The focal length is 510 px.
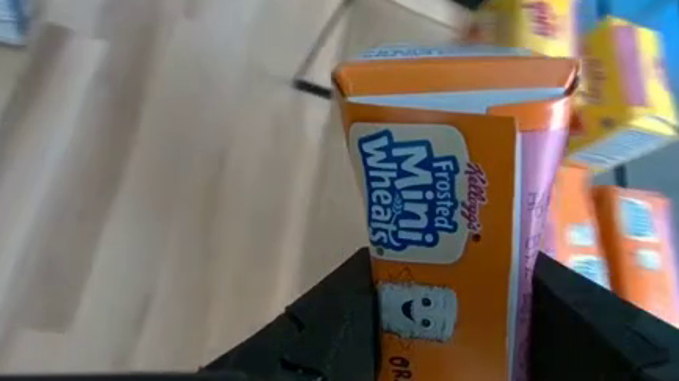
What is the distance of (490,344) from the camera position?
8.5 cm

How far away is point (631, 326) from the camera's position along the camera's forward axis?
0.065 metres

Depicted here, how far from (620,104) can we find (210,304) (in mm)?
323

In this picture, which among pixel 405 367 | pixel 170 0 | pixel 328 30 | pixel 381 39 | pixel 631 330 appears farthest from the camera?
pixel 328 30

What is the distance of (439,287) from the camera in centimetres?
8.5

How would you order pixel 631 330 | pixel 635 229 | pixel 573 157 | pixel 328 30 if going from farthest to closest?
pixel 328 30, pixel 573 157, pixel 635 229, pixel 631 330

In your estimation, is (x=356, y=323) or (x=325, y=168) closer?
(x=356, y=323)

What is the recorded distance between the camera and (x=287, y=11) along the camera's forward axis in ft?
1.729

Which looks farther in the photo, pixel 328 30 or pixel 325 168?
pixel 328 30

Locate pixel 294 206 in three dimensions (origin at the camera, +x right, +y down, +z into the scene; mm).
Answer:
(-39, 14, 462)

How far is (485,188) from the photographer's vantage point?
0.078m

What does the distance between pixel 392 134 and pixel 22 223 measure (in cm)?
38.0

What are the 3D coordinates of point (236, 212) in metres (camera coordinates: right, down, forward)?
(-0.085, 0.018, 0.441)

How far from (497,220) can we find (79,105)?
41.7cm

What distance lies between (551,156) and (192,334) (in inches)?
14.58

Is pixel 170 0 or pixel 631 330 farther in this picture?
pixel 170 0

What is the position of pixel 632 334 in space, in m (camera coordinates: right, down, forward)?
(0.038, 0.019, 0.063)

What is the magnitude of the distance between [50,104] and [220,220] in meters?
0.153

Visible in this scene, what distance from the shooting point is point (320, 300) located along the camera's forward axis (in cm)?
8.0

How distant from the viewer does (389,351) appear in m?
0.092

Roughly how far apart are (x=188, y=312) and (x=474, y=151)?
36.6cm

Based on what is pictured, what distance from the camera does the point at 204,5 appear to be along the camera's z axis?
1.615 feet

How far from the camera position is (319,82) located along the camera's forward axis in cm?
51.3
